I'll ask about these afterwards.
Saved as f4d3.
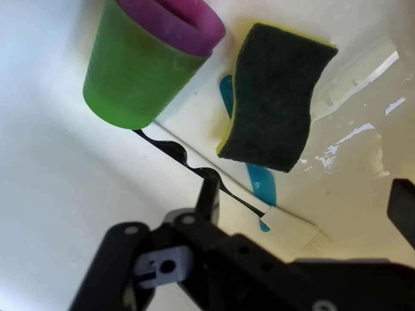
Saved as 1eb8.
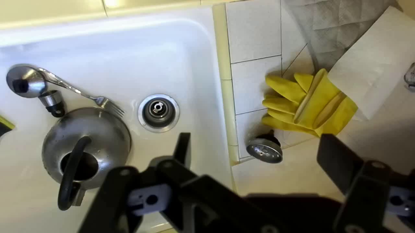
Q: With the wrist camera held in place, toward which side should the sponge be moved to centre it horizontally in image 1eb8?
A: Right.
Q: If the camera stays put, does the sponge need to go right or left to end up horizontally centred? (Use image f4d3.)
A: Left.
